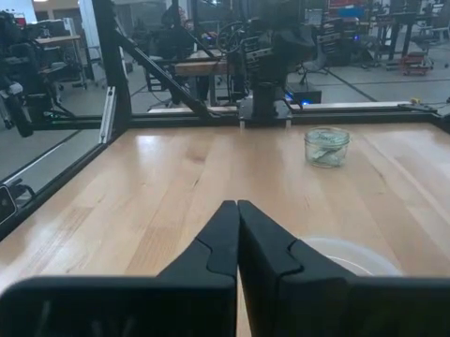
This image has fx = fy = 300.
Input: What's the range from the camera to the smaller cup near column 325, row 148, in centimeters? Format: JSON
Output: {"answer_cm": 50.2}
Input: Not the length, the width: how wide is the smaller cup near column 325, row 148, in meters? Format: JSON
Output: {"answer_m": 0.067}
